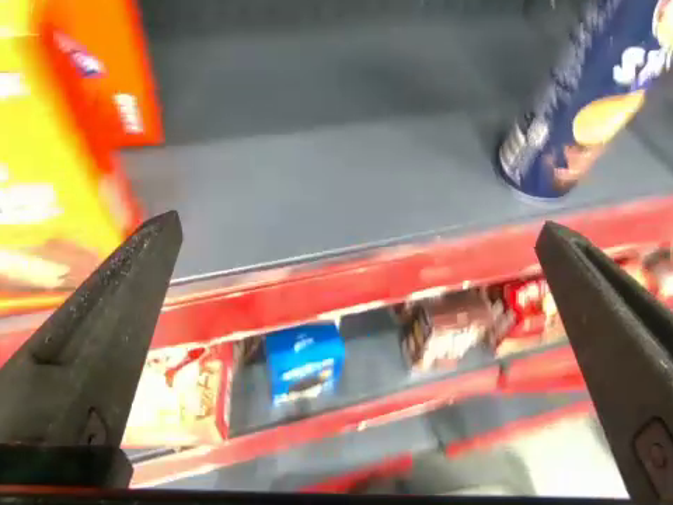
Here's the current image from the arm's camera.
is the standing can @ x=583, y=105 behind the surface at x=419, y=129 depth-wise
no
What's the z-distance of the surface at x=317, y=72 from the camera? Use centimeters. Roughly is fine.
Depth: 42 centimeters.
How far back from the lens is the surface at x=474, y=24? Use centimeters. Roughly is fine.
Roughly 50 centimeters.
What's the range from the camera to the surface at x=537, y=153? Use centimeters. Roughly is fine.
Around 33 centimeters.
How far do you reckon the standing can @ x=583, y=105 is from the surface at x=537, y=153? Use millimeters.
Roughly 46 millimeters in a straight line.
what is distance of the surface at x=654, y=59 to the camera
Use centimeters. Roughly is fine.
Its depth is about 26 centimeters.
